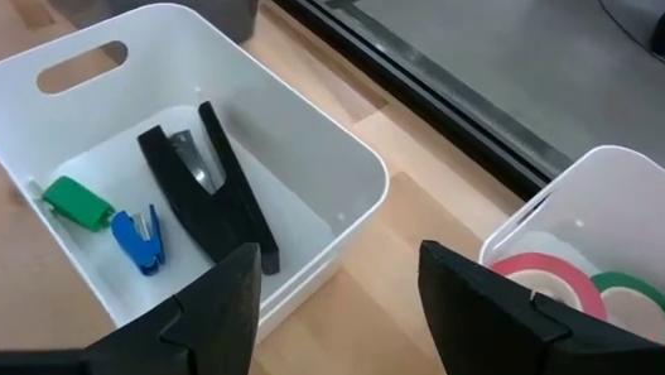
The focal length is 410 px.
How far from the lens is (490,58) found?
6.274ft

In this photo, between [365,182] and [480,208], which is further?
[480,208]

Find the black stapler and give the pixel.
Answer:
(211, 191)

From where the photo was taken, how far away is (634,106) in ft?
5.951

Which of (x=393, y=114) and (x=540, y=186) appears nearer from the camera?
(x=540, y=186)

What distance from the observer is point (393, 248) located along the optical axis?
0.893 feet

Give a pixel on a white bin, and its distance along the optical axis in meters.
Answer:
(342, 159), 0.224 meters

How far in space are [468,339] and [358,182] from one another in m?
0.145

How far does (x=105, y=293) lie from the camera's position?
21.9 centimetres

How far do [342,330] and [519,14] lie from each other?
7.714 feet

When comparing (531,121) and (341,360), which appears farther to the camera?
(531,121)

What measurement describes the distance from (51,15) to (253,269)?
1.313 ft

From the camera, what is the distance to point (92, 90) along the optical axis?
0.832ft

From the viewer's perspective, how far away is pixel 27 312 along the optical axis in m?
0.214

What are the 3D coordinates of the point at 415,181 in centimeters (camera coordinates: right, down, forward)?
(6.1, -0.5, 30.8)

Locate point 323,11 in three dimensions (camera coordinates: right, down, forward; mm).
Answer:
(-9, -165, 389)

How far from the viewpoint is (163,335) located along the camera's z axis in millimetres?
59

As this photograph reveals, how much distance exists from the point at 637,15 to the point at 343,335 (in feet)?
8.862

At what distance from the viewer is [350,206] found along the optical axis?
24.1 centimetres
